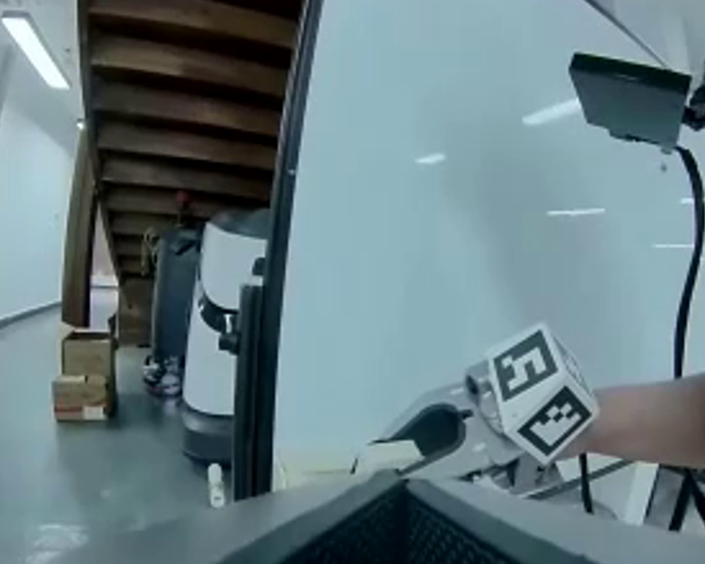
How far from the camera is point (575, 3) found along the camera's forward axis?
20.30 inches

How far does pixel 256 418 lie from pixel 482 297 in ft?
0.97

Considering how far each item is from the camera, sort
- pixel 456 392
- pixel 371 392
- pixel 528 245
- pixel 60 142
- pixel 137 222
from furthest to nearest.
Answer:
pixel 60 142, pixel 137 222, pixel 528 245, pixel 371 392, pixel 456 392

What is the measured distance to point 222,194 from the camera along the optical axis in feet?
8.15

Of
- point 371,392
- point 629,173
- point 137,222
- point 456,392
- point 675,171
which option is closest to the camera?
point 456,392

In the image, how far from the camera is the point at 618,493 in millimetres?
1203

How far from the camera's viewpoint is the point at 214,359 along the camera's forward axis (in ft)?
4.89

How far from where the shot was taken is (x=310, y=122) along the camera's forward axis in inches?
14.76

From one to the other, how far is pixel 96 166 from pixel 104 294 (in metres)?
1.34

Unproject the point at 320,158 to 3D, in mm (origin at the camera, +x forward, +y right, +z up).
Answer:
(380, -33, 124)

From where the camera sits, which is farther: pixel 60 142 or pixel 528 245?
pixel 60 142

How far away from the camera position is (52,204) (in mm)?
4006

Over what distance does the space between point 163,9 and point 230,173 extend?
1108mm

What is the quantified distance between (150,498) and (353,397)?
49.93 inches

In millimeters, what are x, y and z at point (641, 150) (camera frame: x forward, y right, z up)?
(598, 542, 256)

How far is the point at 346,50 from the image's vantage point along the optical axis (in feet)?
1.25

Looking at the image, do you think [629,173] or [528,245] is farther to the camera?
[629,173]

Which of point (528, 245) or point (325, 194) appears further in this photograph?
point (528, 245)

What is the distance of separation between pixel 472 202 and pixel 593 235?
0.26m

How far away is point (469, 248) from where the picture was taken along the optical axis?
45.0 centimetres

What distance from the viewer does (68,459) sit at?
1.37 m

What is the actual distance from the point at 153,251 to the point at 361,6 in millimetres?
2473

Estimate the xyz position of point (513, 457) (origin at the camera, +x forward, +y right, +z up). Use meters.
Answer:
(0.270, 0.124, -0.138)
